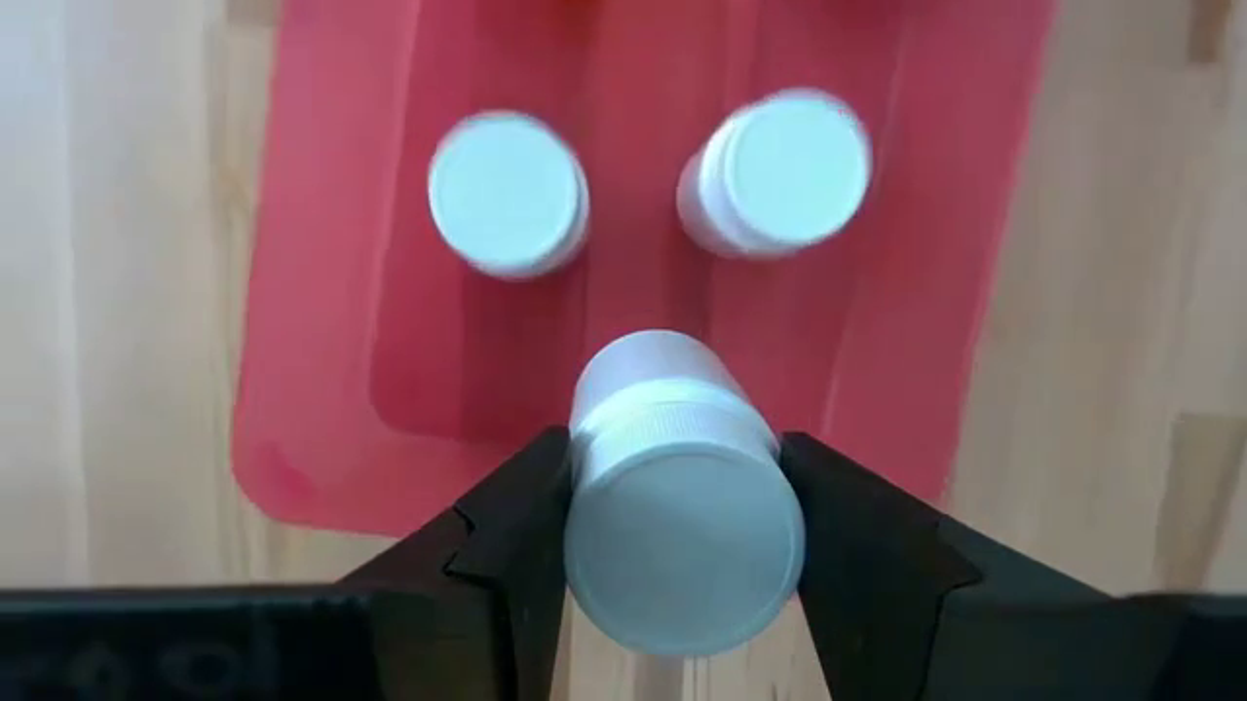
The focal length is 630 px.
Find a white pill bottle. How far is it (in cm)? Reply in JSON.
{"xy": [680, 536], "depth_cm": 9.5}
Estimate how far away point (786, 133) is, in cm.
15.4
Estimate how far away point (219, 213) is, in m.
0.21
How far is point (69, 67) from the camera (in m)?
0.21
